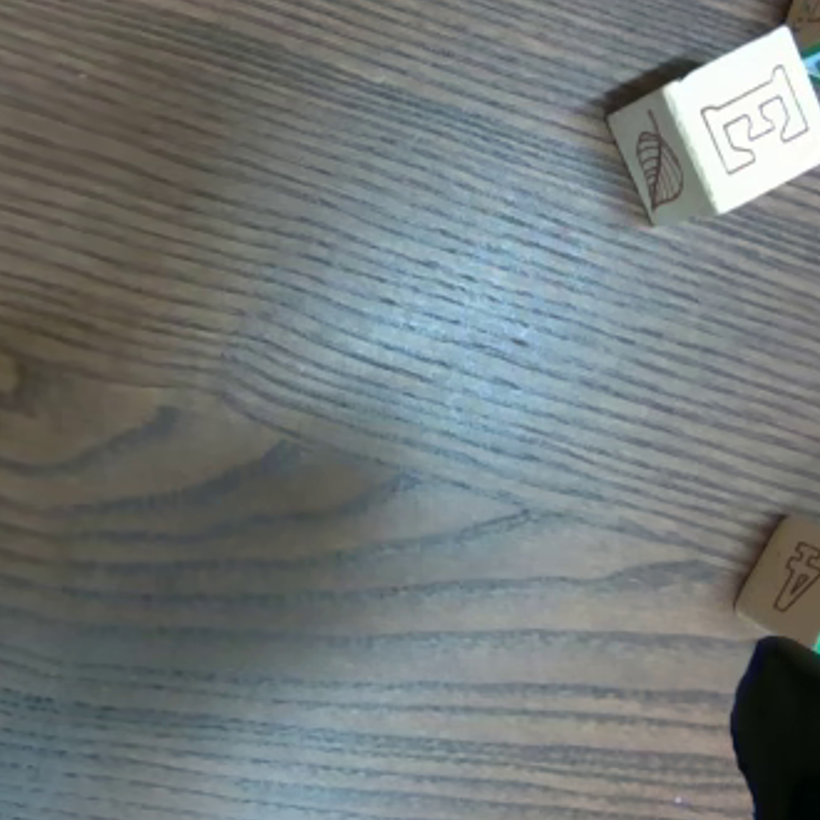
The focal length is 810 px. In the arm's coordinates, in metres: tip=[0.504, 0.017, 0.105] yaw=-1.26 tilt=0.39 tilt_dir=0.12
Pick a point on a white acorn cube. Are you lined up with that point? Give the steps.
White acorn cube: at (724, 135)
Spot straight below the gripper: (266, 500)
Offset right in the image ~ 0.098 m
Offset up in the image ~ 0.085 m
Image right, in the arm's axes = (cos(yaw), sin(yaw)) = (cos(-1.26), sin(-1.26)) = (0.306, -0.952)
Image up, in the arm's axes = (-sin(yaw), cos(yaw)) = (0.952, 0.306)
Move = offset right * image right + offset up * image up = 0.098 * (0.306, -0.952) + 0.085 * (0.952, 0.306) = (0.111, -0.067) m
Target = tip + move = (0.504, 0.017) + (0.111, -0.067) = (0.615, -0.050) m
Distance to move = sqrt(0.111**2 + (-0.067)**2) = 0.130 m
Lined up (within 0.02 m)? 0.130 >= 0.02, so no
